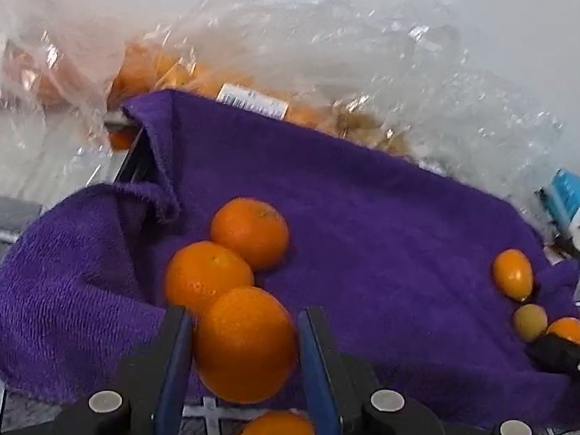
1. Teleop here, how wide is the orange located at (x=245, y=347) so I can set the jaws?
It's about 28 millimetres across.
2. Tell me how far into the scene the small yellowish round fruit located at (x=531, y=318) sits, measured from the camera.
Estimated at 244 millimetres.
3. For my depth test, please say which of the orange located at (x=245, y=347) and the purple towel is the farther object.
It's the purple towel.
